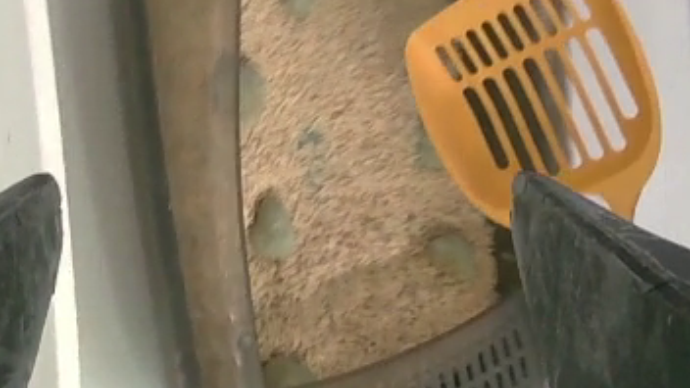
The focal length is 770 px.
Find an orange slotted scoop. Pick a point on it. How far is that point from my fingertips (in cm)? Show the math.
Where the fingertips would meet: pixel (284, 194), depth: about 14.9 cm
Orange slotted scoop: pixel (532, 77), depth: about 35.6 cm
Ahead = object depth - fingertip depth = 35.6 - 14.9 = 20.7 cm
Right of the fingertips: about 11.2 cm
Down from the fingertips: about -2.9 cm
Total distance = sqrt(ahead^2 + right^2 + down^2) = sqrt(20.7^2 + 11.2^2 + (-2.9)^2) = 23.7 cm
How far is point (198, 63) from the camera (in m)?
0.30
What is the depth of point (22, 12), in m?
0.28
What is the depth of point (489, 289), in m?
0.49
